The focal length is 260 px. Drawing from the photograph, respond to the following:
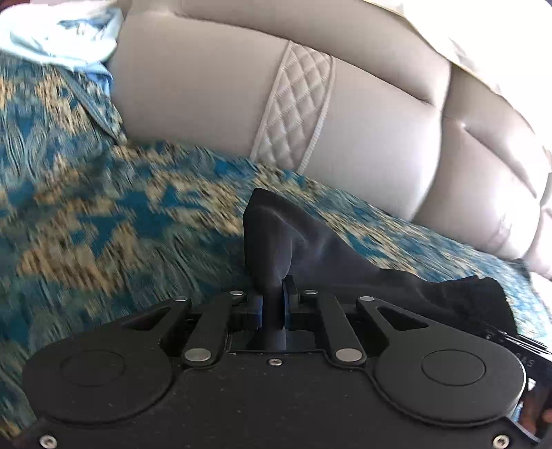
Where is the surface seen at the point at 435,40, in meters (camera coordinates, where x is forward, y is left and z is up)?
(0.365, -0.339, 0.374)

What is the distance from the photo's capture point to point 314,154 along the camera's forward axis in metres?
0.393

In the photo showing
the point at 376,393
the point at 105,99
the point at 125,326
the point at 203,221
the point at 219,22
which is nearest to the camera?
the point at 376,393

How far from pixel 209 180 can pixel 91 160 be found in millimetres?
177

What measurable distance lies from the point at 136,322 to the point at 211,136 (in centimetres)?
34.1

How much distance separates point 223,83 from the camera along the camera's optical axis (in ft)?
1.126

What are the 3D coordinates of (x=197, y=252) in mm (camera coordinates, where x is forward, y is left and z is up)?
(212, 66, -30)

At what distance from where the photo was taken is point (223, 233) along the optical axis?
0.242 meters

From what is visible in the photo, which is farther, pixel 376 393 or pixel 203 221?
pixel 203 221

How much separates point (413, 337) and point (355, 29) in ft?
1.574

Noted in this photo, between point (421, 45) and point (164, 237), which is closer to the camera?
point (164, 237)

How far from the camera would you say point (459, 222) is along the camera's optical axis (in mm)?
487

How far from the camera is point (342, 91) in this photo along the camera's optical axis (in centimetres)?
36.6

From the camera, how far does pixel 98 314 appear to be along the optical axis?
5.29 inches

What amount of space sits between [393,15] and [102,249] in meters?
0.573

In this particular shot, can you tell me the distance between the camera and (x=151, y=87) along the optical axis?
0.336 meters

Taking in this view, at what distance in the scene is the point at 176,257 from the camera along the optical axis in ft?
0.652
